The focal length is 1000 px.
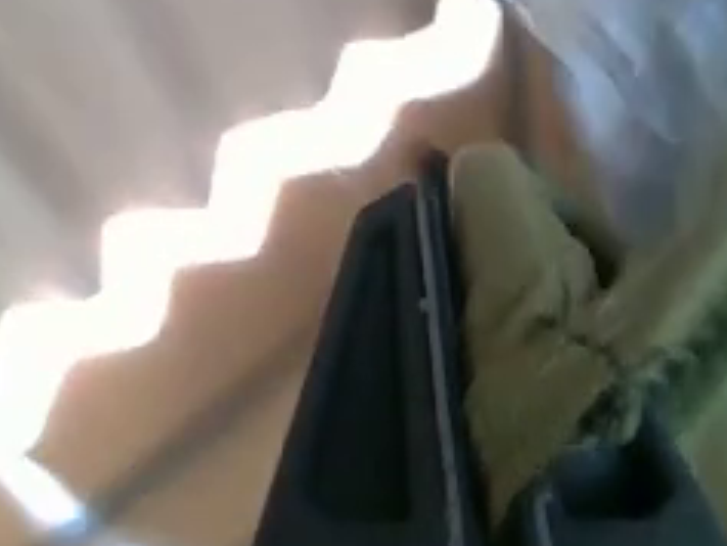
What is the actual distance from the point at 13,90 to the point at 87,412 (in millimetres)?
378

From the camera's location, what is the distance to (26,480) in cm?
108.8

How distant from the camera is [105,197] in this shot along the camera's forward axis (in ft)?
3.510

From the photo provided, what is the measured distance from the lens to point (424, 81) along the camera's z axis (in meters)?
1.262

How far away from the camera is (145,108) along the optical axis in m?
1.015

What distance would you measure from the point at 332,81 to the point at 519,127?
0.756 feet

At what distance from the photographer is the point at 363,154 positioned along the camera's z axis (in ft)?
4.036

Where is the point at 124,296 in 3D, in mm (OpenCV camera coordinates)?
(-276, 25, 1163)

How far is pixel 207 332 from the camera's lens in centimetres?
114.4

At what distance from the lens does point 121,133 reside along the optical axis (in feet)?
3.352

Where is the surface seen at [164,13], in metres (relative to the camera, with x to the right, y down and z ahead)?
(-0.194, -0.252, 0.972)

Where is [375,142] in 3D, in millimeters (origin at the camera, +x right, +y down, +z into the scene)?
(13, -161, 1237)

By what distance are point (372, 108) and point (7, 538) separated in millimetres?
642

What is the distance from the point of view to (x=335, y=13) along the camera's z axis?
43.79 inches

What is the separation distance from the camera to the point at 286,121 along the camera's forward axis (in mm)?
1169
